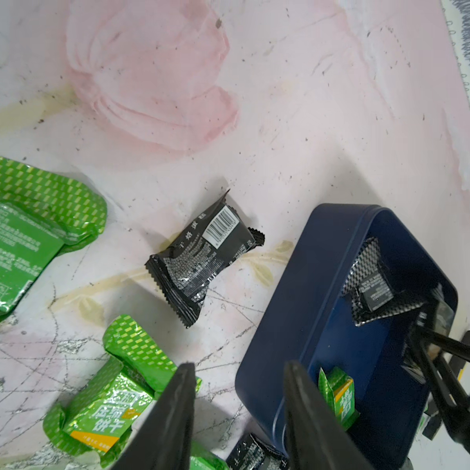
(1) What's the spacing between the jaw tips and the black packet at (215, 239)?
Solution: 3.6 inches
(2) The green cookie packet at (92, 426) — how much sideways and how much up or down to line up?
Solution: Left: 3.4 inches; down: 3.0 inches
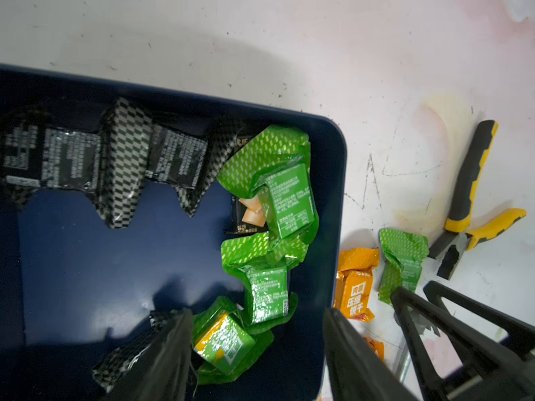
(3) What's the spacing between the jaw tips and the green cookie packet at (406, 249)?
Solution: 8.5 inches
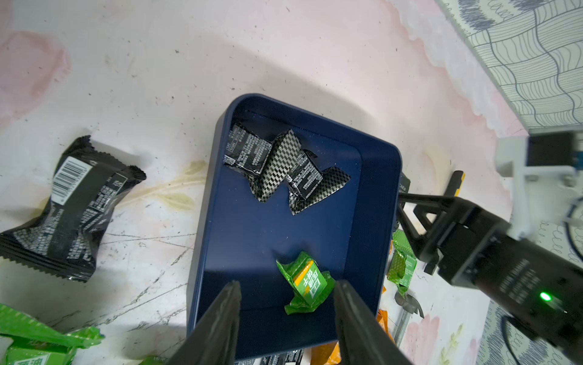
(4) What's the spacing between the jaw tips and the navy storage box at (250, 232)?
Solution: 4.7 inches
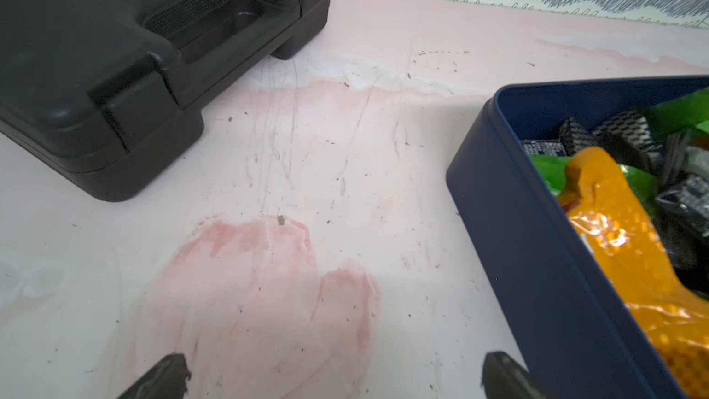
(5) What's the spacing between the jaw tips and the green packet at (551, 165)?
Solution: 6.0 inches
